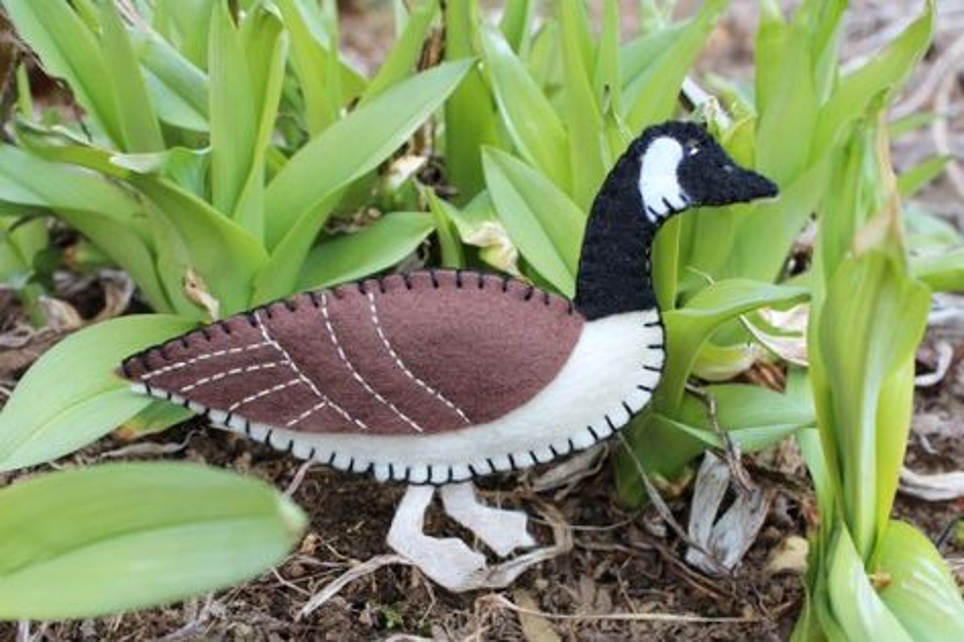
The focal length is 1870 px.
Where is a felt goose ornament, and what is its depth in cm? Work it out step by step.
Pixel: (459, 361)
Opposite edges: (141, 392), (771, 190)
Size in pixels = sqrt((771 - 141)**2 + (392 - 190)**2) = 662 px
Actual size ~ 12.8 cm
Distance from the camera = focal length * actual size / size in pixels = 1870 * 12.8 / 662 = 36.2 cm
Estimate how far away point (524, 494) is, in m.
0.412
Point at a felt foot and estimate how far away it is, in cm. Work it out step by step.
Pixel: (429, 549)
Opposite edges: (398, 506), (469, 587)
Size in pixels = sqrt((469 - 398)**2 + (587 - 506)**2) = 108 px
Actual size ~ 2.2 cm
Distance from the camera = focal length * actual size / size in pixels = 1870 * 2.2 / 108 = 38.1 cm
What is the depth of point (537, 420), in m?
0.363
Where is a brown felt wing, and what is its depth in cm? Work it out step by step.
Pixel: (371, 357)
Opposite edges: (131, 378), (579, 333)
Size in pixels = sqrt((579 - 131)**2 + (378 - 333)**2) = 450 px
Actual size ~ 8.7 cm
Distance from the camera = focal length * actual size / size in pixels = 1870 * 8.7 / 450 = 36.2 cm
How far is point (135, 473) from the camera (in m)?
0.308
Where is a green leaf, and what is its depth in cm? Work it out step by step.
Pixel: (859, 378)
Opposite edges: (859, 549), (871, 251)
Size in pixels = sqrt((871 - 859)**2 + (549 - 251)**2) = 298 px
Actual size ~ 5.2 cm
Distance from the camera = focal length * actual size / size in pixels = 1870 * 5.2 / 298 = 32.6 cm
